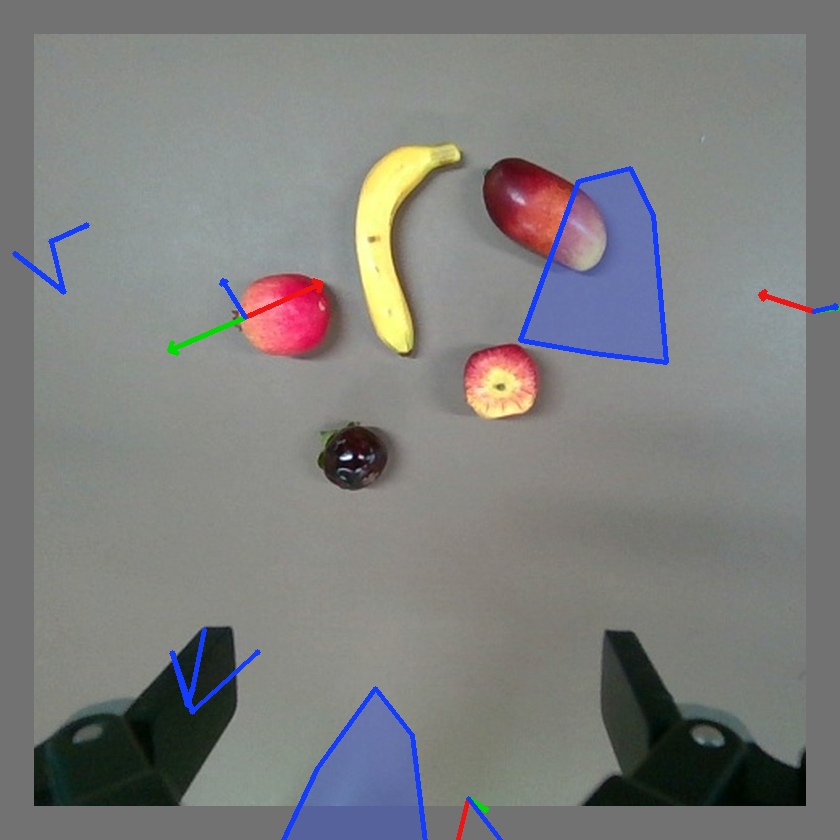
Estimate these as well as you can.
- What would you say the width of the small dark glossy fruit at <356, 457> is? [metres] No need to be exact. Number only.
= 0.06
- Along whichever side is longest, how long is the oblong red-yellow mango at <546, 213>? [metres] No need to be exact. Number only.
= 0.12
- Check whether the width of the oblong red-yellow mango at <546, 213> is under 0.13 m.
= Yes
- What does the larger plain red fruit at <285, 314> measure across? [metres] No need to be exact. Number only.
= 0.08
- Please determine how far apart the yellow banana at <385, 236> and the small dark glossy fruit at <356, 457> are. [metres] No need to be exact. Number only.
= 0.20
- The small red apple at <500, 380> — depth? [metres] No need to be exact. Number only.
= 0.54
